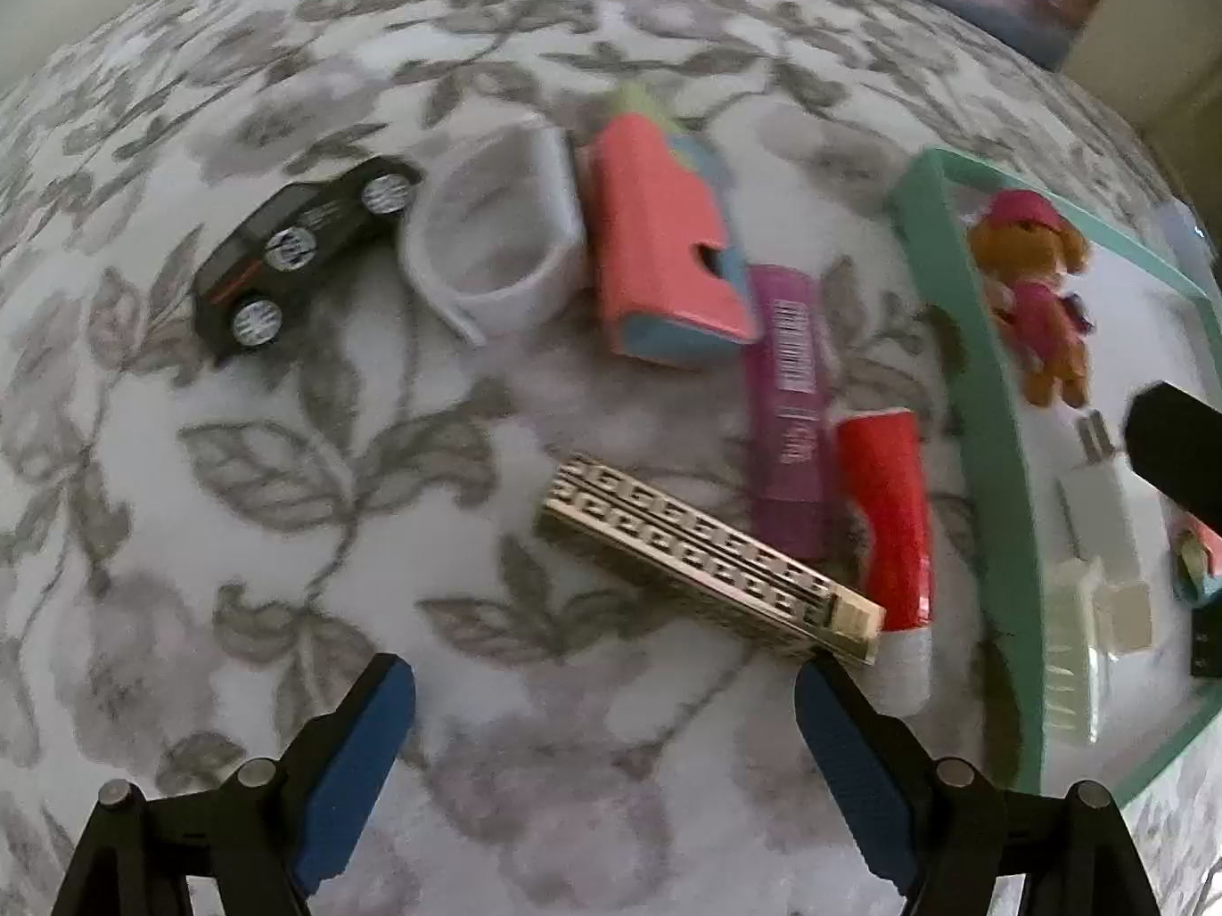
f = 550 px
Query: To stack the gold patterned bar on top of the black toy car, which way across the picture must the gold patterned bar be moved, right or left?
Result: Left.
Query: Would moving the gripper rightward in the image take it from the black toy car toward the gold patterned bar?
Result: Yes.
